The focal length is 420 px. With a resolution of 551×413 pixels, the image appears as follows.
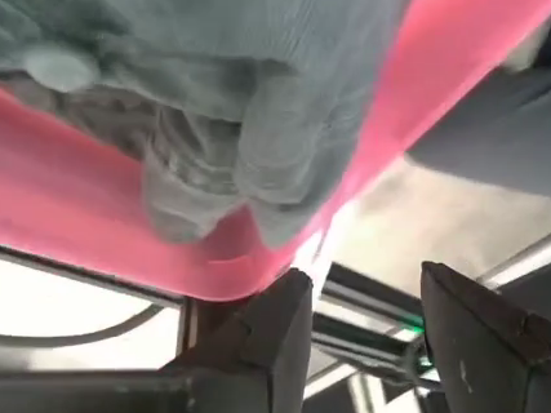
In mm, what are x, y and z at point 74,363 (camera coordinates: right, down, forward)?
(-155, 122, 345)

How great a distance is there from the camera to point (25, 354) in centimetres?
32.4

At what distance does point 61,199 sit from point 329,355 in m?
0.23

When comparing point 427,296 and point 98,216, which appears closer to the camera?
point 427,296

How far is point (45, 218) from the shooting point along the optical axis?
0.17 metres

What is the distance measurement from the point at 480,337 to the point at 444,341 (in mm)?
17

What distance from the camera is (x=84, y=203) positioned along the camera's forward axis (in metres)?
0.19

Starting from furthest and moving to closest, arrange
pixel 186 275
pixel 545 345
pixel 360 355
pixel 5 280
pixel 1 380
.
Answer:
pixel 360 355 > pixel 5 280 > pixel 186 275 > pixel 545 345 > pixel 1 380

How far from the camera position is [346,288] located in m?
0.28

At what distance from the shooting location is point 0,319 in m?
0.29

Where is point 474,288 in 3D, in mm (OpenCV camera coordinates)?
(41, 17, 81)

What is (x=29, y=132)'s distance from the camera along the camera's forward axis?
7.43 inches

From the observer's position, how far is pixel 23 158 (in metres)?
0.18

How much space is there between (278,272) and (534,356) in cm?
13.0

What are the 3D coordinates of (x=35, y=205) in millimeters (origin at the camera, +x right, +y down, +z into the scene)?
(-94, 0, 176)

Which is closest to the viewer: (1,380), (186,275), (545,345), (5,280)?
(1,380)

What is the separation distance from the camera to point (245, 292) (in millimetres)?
183

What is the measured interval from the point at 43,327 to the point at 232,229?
180 millimetres

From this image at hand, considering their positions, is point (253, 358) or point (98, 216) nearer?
point (253, 358)

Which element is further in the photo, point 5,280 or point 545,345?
point 5,280

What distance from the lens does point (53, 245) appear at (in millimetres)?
169

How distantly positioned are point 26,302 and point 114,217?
0.13m
